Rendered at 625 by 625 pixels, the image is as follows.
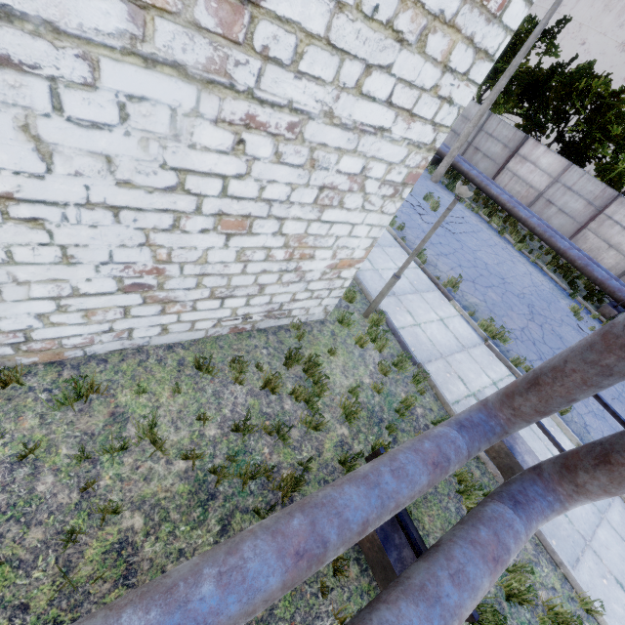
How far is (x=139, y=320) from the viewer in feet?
13.9

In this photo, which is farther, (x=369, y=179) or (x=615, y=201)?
(x=615, y=201)

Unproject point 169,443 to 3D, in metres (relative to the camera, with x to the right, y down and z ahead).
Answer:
(-1.84, 1.69, 4.01)

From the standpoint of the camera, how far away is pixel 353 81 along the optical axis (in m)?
3.04

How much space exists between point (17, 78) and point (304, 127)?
2.20m

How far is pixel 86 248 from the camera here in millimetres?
3135

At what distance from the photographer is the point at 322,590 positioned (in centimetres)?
360

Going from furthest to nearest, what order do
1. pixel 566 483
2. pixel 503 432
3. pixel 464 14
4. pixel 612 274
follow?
1. pixel 612 274
2. pixel 503 432
3. pixel 566 483
4. pixel 464 14

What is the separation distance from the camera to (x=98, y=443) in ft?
12.2

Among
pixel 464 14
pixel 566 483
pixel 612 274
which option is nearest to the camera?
pixel 464 14

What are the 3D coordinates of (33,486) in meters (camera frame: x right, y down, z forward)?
(-2.91, 1.82, 3.27)

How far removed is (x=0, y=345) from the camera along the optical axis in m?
3.56

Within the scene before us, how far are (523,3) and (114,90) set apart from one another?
13.3 ft

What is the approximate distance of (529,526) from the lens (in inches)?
150

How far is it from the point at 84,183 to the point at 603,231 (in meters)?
21.3

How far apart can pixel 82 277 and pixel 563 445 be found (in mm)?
9558

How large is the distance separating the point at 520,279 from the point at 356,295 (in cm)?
937

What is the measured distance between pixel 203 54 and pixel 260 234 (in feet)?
6.31

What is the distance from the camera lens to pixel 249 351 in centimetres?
542

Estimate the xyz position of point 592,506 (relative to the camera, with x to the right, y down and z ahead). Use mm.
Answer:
(5529, 3831, 6176)

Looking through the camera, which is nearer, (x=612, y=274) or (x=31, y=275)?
(x=31, y=275)

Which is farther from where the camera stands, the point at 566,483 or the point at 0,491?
the point at 566,483

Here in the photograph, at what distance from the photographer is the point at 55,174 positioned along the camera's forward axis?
8.32ft
